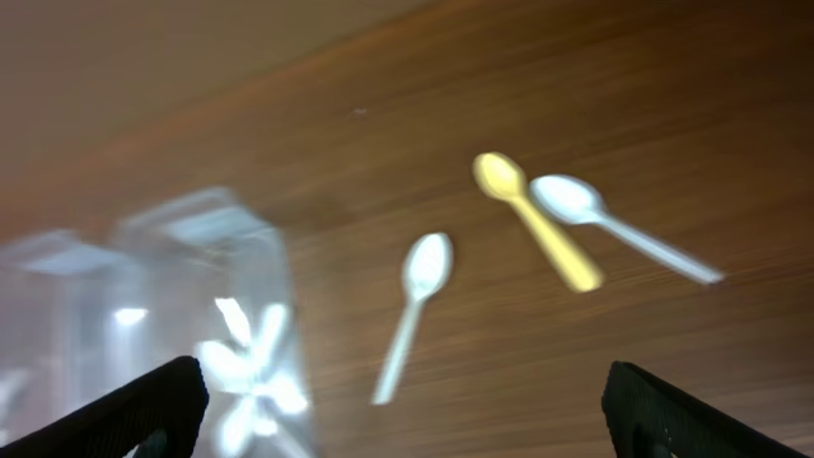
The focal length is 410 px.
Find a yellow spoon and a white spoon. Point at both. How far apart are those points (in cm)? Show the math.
Yellow spoon: at (499, 173), depth ≈ 41.4 cm
White spoon: at (566, 196), depth ≈ 39.2 cm
Gap in the image plane ≈ 6.4 cm
Depth gap = 41.4 − 39.2 = 2.2 cm
Distance = √(gap in the image plane² + depth gap²) = √(6.4² + 2.2²) = 6.8 cm
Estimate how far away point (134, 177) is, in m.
0.539
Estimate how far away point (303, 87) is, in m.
0.506
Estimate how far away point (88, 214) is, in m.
0.543
